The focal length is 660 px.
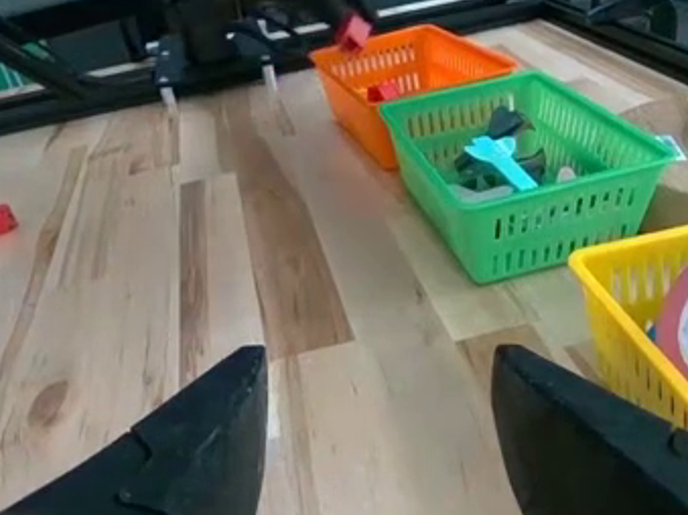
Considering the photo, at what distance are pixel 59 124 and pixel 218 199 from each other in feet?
0.978

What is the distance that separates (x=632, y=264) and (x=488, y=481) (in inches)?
4.06

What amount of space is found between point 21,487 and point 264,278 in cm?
16.5

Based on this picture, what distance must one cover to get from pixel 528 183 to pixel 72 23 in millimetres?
923

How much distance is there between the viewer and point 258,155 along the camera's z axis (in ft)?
1.737

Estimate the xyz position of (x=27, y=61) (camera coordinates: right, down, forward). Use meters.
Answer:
(-0.324, -0.200, 0.659)

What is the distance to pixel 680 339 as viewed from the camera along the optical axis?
22.0cm

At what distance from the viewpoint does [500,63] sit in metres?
0.474

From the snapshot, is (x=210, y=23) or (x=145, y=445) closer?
(x=145, y=445)

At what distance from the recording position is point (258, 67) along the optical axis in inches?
26.85

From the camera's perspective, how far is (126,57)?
1090mm

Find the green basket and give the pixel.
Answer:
(528,177)

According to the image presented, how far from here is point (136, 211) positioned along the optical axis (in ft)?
1.568

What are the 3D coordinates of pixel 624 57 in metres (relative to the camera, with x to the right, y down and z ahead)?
(0.251, -0.180, 0.593)

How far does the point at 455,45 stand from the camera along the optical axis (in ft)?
1.744

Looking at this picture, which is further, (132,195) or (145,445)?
(132,195)

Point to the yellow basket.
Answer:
[620, 288]

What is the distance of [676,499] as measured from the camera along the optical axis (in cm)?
6.1

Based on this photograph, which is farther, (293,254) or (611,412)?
(293,254)
